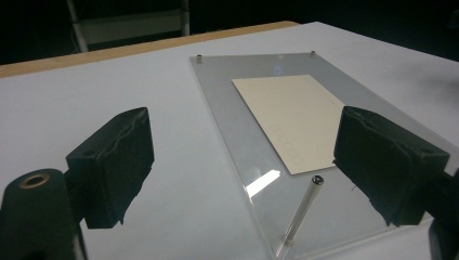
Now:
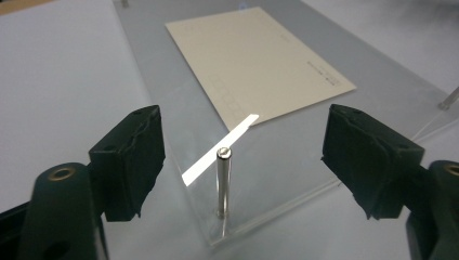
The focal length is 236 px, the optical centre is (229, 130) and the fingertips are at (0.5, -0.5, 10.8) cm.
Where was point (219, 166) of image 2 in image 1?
[310, 190]
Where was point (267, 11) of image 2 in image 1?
[316, 78]
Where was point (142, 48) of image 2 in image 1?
[214, 97]
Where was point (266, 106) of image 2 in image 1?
[321, 157]
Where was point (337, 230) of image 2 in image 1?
out of view
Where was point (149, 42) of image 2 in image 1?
[220, 93]
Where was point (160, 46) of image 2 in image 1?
[229, 96]
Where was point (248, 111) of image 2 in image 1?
[305, 158]
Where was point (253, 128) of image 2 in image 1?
[312, 173]
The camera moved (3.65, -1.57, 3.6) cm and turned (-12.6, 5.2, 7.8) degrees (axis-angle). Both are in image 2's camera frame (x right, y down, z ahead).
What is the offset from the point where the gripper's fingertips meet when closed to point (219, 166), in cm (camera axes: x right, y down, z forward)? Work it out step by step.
In image 1: (310, 190)
Lens distortion: small
Without the rotation = (310, 190) rotated by (12.6, -5.2, -7.8) degrees = (289, 127)
Disparity in x = 289 - 219 = 70 px
Pixels from centre = 289 - 229 = 60 px
Depth = (focal length * move right - pixels from centre * move ahead) / disparity = (236 * 3.65 - 60 * 3.6) / 70 = (861.4 - 216) / 70 = 645.4 / 70 = 9.2 cm
Right of the camera = (x - centre x) * depth / focal length = (219 - 229) * 9.2 / 236 = -0.4 cm
Down from the camera = (y - centre y) * depth / focal length = (166 - 130) * 9.2 / 236 = 1.4 cm
Offset = (right, down, depth) - fingertips = (-0.4, 1.4, 9.2) - (0.5, -0.5, 10.8) = (-0.9, 1.9, -1.6) cm
If I closed now, would that point be between the fingertips? maybe
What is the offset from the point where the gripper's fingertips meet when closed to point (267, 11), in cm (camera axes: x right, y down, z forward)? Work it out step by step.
In image 1: (316, 78)
Lens distortion: small
Without the rotation = (316, 78) rotated by (12.6, -5.2, -7.8) degrees = (287, 11)
Disparity in x = 287 - 267 = 20 px
Pixels from centre = 287 - 229 = 58 px
Depth = (focal length * move right - pixels from centre * move ahead) / disparity = (236 * 3.65 - 58 * 3.6) / 20 = (861.4 - 208.8) / 20 = 652.6 / 20 = 32.6 cm
Right of the camera = (x - centre x) * depth / focal length = (267 - 229) * 32.6 / 236 = 5.2 cm
Down from the camera = (y - centre y) * depth / focal length = (11 - 130) * 32.6 / 236 = -16.4 cm
Offset = (right, down, depth) - fingertips = (5.2, -16.4, 32.6) - (0.5, -0.5, 10.8) = (4.7, -15.9, 21.8) cm
If I closed now, would that point be between the fingertips? no
